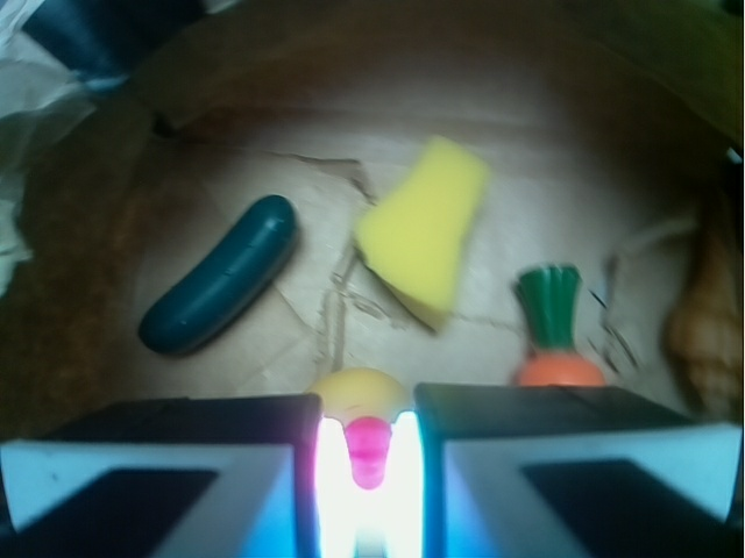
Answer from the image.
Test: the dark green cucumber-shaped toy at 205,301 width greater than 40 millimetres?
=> no
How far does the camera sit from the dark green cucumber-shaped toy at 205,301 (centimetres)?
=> approximately 13.6 centimetres
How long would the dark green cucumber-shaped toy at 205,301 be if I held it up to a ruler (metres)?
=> approximately 0.073 metres
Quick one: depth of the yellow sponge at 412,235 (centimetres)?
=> approximately 14.5 centimetres
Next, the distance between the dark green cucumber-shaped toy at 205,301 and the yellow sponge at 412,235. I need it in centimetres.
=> approximately 7.9 centimetres
